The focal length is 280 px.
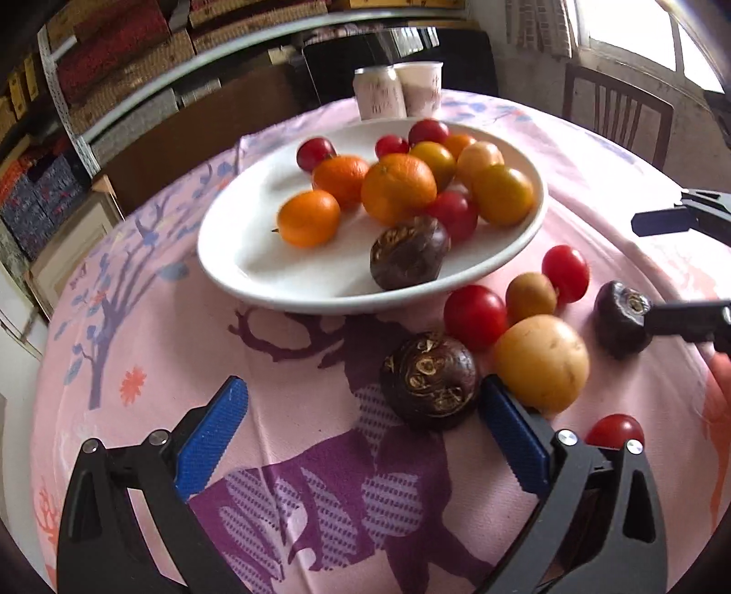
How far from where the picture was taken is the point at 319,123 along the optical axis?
1.347ft

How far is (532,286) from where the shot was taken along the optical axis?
0.378ft

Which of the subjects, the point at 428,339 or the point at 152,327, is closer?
the point at 428,339

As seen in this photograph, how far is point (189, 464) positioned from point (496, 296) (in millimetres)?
133

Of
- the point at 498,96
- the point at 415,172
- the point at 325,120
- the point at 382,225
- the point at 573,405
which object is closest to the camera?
the point at 573,405

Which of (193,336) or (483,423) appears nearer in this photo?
(483,423)

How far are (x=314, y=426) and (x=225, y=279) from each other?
0.086 metres

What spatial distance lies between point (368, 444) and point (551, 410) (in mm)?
76

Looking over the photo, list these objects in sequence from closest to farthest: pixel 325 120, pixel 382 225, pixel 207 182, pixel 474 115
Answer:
1. pixel 382 225
2. pixel 474 115
3. pixel 207 182
4. pixel 325 120

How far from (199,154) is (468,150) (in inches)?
41.38

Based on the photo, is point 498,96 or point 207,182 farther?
point 498,96

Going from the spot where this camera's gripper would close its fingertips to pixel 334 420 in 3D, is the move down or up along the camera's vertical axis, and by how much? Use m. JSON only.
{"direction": "down", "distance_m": 0.019}

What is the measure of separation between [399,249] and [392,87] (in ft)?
0.998

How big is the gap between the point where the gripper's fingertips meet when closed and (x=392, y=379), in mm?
27

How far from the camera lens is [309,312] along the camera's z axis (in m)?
0.114

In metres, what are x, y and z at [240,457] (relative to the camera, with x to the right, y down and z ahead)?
(-0.059, 0.076, 0.112)

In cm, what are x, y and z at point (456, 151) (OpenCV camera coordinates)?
(7.2, -11.4, 18.5)

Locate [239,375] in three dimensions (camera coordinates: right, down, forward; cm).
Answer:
(-6.7, 4.1, 14.0)

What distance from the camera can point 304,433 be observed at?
11.6cm

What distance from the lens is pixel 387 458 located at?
0.104 m

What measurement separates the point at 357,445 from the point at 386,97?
37.8cm

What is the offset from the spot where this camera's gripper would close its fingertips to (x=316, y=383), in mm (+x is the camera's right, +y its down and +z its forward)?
(-21, 5, 0)

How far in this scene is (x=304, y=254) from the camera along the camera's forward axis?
0.599 feet

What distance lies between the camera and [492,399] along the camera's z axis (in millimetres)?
94

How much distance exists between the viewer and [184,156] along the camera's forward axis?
0.798 m

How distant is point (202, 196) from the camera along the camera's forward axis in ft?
1.076

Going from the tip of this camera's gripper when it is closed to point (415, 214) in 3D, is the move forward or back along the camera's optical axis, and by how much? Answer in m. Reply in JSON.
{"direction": "forward", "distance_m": 0.027}
